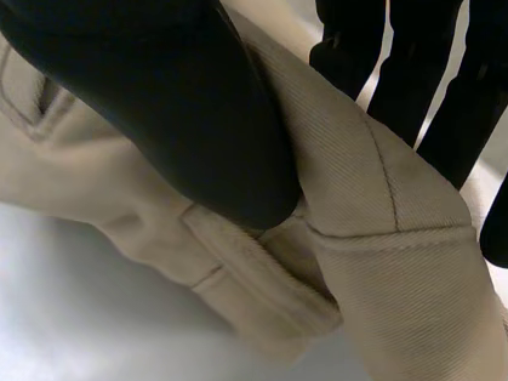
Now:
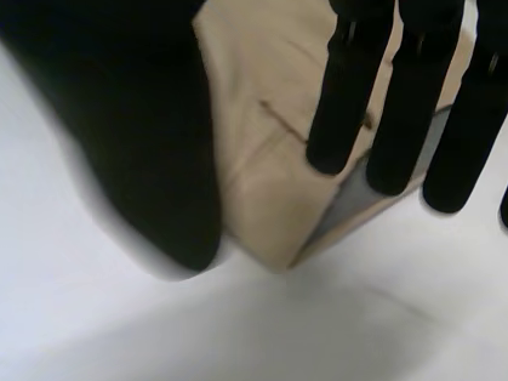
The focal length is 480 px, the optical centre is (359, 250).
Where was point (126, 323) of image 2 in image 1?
out of view
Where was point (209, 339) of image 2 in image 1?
out of view
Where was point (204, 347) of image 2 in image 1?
out of view
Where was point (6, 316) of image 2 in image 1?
out of view
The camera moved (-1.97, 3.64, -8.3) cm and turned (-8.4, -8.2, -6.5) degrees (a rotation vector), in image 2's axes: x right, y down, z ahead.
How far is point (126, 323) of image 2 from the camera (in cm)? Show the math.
Same point in image 1: out of view, so can't triangulate
Estimated depth ~ 17.7 cm
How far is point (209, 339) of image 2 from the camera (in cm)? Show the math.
Same point in image 1: out of view, so can't triangulate
Estimated depth ~ 18.8 cm
